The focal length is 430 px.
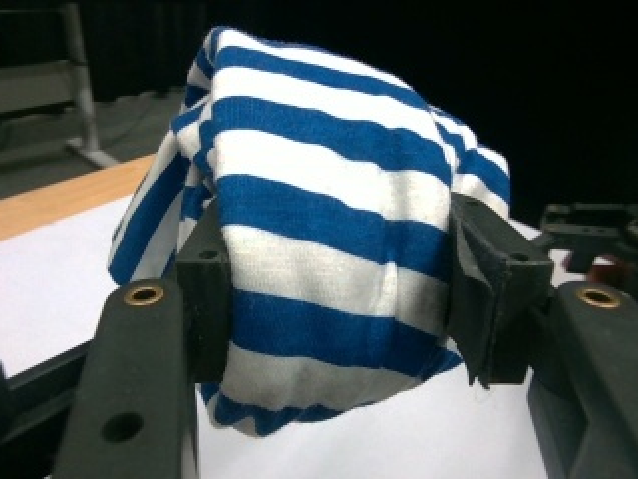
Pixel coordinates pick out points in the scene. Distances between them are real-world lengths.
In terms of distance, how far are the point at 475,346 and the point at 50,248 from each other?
40.9 cm

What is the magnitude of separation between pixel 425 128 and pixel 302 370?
0.206 feet

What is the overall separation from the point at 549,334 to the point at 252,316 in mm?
54

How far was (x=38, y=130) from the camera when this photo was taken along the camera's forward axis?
2.012 metres

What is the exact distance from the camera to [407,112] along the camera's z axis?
0.344ft

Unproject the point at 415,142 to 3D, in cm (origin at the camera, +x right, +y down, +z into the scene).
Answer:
(2.2, -2.2, 10.0)

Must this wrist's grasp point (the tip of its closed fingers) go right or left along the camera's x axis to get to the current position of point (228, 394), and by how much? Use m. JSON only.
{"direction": "left", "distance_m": 0.028}

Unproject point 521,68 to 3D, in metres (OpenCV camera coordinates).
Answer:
(0.313, -0.264, 0.670)

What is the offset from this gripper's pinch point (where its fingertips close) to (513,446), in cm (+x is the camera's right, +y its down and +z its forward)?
(12.6, 13.7, 18.7)

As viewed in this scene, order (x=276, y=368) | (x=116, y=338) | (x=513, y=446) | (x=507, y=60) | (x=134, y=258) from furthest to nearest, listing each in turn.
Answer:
(x=507, y=60), (x=513, y=446), (x=134, y=258), (x=276, y=368), (x=116, y=338)

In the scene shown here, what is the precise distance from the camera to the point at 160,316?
0.227 feet

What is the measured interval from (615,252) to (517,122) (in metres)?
0.440

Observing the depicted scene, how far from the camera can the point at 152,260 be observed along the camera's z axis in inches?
5.24

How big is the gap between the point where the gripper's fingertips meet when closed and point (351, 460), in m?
0.207

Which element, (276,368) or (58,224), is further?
(58,224)

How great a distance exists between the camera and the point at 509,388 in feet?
1.128

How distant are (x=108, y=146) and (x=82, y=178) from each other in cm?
168.2

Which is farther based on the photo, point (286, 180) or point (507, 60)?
point (507, 60)

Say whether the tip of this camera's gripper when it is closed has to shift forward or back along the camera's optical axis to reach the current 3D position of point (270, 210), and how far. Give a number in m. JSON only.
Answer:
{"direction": "back", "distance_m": 0.025}

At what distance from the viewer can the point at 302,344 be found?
8.7 centimetres

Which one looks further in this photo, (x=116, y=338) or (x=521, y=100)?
(x=521, y=100)

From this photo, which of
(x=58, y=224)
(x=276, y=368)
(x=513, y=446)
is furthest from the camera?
(x=58, y=224)

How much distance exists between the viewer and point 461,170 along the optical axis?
12.5 cm

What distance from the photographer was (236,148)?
9.0cm

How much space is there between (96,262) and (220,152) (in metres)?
0.345

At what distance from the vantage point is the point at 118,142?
2.069m

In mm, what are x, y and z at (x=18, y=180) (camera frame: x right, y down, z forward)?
(-1218, -239, 1716)
